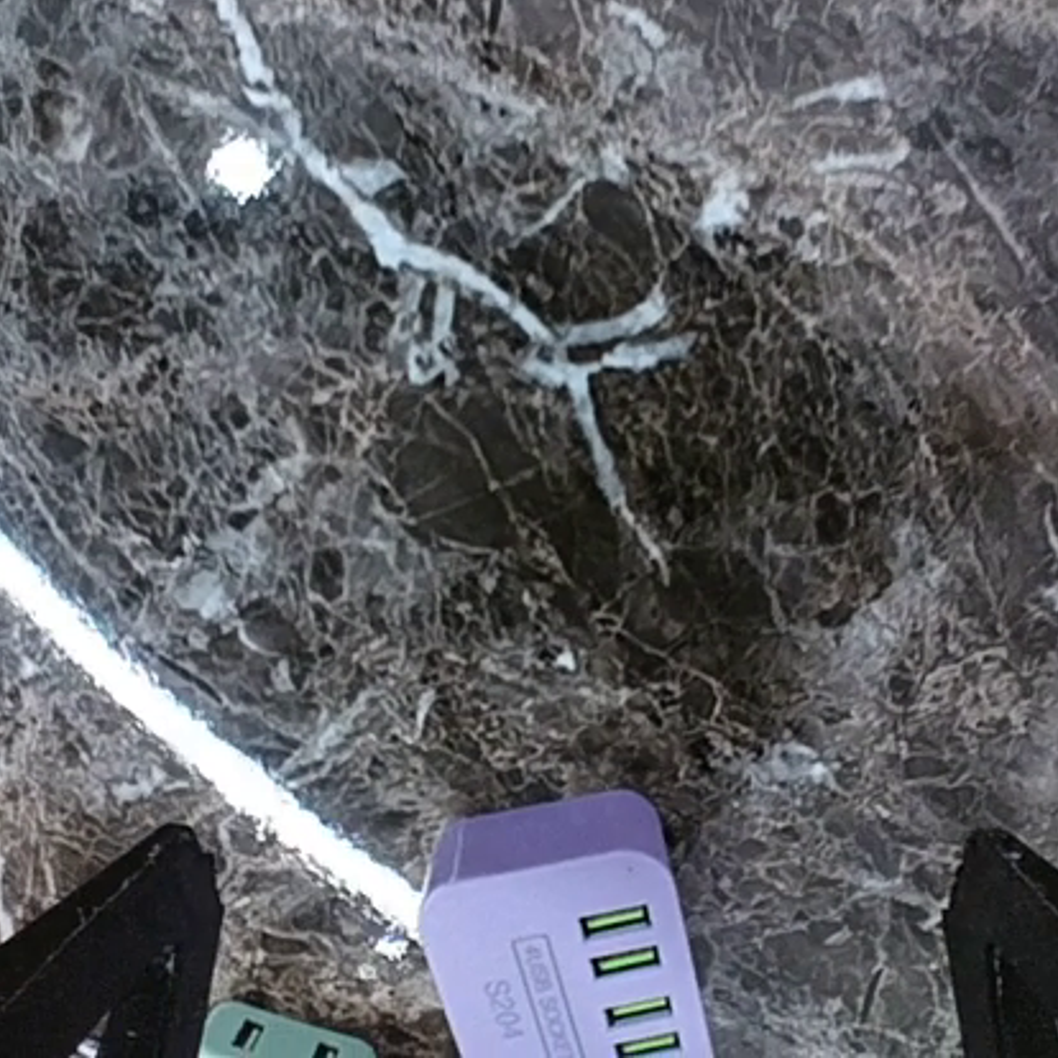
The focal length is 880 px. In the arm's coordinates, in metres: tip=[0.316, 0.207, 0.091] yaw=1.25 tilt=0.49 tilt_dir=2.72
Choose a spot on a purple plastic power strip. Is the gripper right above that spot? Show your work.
Purple plastic power strip: at (553, 936)
Where the gripper would land: (568, 715)
Offset right in the picture ≈ -0.003 m
Offset up in the picture ≈ -0.035 m
Picture right, in the arm's axes = (cos(yaw), sin(yaw)) = (cos(1.25), sin(1.25)) = (0.315, 0.949)
Picture up, in the arm's axes = (-sin(yaw), cos(yaw)) = (-0.949, 0.315)
Move = offset right × picture right + offset up × picture up = -0.003 × (0.315, 0.949) + (-0.035) × (-0.949, 0.315) = (0.032, -0.014) m
Goal = tip + move = (0.316, 0.207) + (0.032, -0.014) = (0.348, 0.193) m
Distance to move = √(0.032² + (-0.014)²) = 0.035 m
Lined up (within 0.02 m)? 0.035 ≥ 0.02, so no
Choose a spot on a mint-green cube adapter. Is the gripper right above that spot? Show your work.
Mint-green cube adapter: at (231, 1020)
Where the gripper would land: (568, 715)
Offset right in the picture ≈ -0.079 m
Offset up in the picture ≈ -0.077 m
Picture right, in the arm's axes = (cos(yaw), sin(yaw)) = (cos(1.25), sin(1.25)) = (0.315, 0.949)
Picture up, in the arm's axes = (-sin(yaw), cos(yaw)) = (-0.949, 0.315)
Move = offset right × picture right + offset up × picture up = -0.079 × (0.315, 0.949) + (-0.077) × (-0.949, 0.315) = (0.048, -0.099) m
Goal = tip + move = (0.316, 0.207) + (0.048, -0.099) = (0.364, 0.108) m
Distance to move = √(0.048² + (-0.099)²) = 0.110 m
Lined up (within 0.02 m)? 0.110 ≥ 0.02, so no
